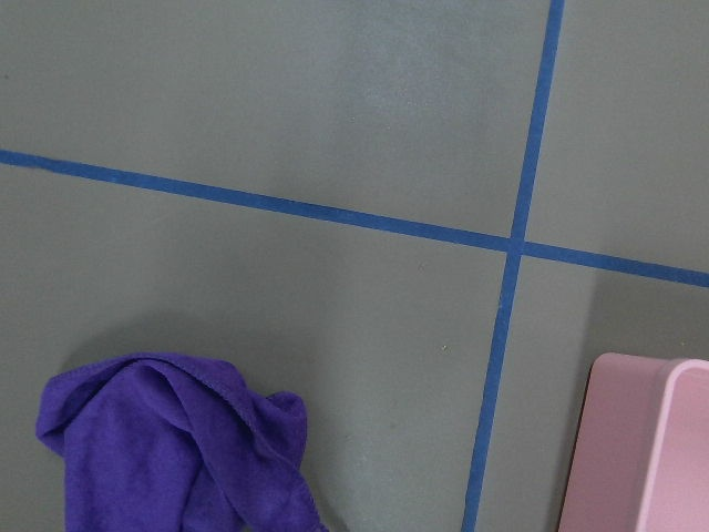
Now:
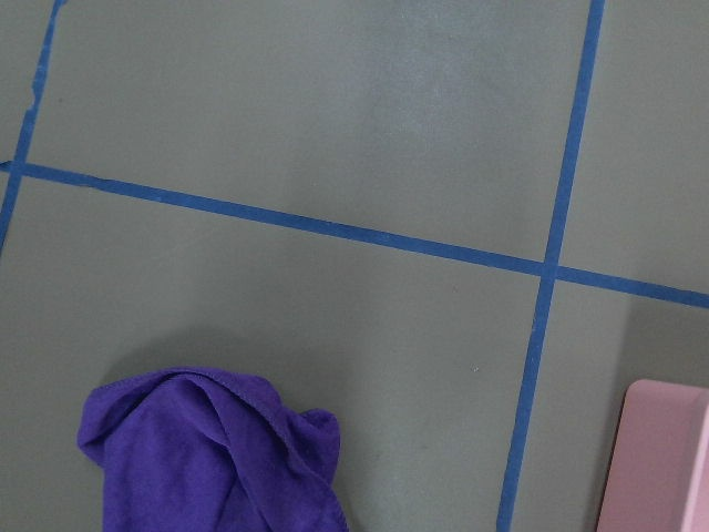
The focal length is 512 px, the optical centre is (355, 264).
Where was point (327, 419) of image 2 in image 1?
[293, 401]
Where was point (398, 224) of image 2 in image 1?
[362, 202]
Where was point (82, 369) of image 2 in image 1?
[39, 358]
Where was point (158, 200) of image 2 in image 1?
[113, 180]
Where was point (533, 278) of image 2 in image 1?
[499, 254]
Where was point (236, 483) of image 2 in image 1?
[202, 469]
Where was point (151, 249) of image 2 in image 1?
[107, 232]
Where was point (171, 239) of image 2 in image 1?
[127, 222]
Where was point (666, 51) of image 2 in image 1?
[631, 21]
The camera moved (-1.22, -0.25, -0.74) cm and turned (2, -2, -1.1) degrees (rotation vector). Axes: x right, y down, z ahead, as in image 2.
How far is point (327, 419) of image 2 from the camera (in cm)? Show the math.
Same point in image 1: (293, 401)
Lens distortion: small
With the camera's turn undone = (293, 401) rotated by (-2, 2, 1.1) degrees = (308, 419)
Disparity in x = 308 − 327 = -19 px
Pixels from centre = 308 − 355 = -47 px
Depth = (focal length × move right − pixels from centre × move ahead) ÷ disparity = (512 × (-1.22) − (-47) × (-0.74)) ÷ (-19) = (-624.64 − 34.78) ÷ (-19) = -659.42 ÷ (-19) = 34.7 cm
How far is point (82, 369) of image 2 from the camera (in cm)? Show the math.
Same point in image 1: (39, 358)
Lens distortion: small
With the camera's turn undone = (39, 358) rotated by (-2, 2, 1.1) degrees = (59, 369)
Disparity in x = 59 − 82 = -23 px
Pixels from centre = 59 − 355 = -296 px
Depth = (focal length × move right − pixels from centre × move ahead) ÷ disparity = (512 × (-1.22) − (-296) × (-0.74)) ÷ (-23) = (-624.64 − 219.04) ÷ (-23) = -843.68 ÷ (-23) = 36.7 cm
